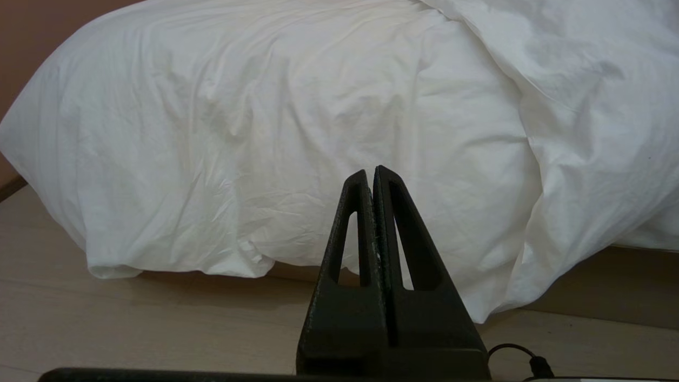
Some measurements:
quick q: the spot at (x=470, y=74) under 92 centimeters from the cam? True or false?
true
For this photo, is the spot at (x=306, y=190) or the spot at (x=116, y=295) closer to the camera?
Going with the spot at (x=306, y=190).
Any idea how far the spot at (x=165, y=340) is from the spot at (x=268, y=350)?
Roughly 25.1 centimeters.
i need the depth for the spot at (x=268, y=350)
That's 77.1 centimeters.
